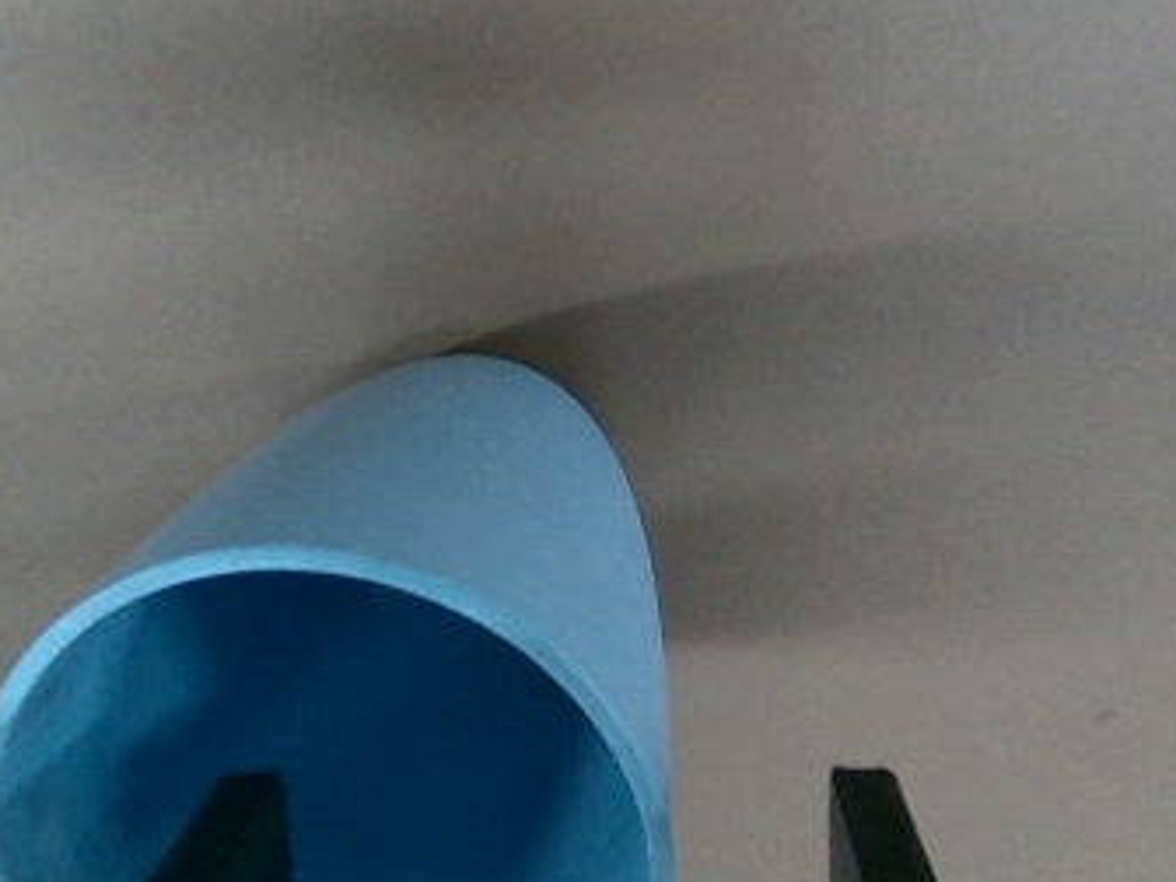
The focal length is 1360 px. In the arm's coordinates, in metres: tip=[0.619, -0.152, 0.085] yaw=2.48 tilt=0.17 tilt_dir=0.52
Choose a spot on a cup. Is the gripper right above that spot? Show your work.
Cup: pixel (390, 645)
Going straight down, the gripper lands at: (615, 512)
Error right in the image ~ -0.041 m
Error up in the image ~ -0.021 m
Image right, in the arm's axes = (cos(yaw), sin(yaw)) = (cos(2.48), sin(2.48)) = (-0.789, 0.614)
Image up, in the arm's axes = (-sin(yaw), cos(yaw)) = (-0.614, -0.789)
Move = error right * image right + error up * image up = -0.041 * (-0.789, 0.614) + (-0.021) * (-0.614, -0.789) = (0.045, -0.009) m
New position = tip + move = (0.619, -0.152) + (0.045, -0.009) = (0.664, -0.161) m
Distance to move = sqrt(0.045**2 + (-0.009)**2) = 0.046 m
Lined up (within 0.02 m)? 0.046 >= 0.02, so no
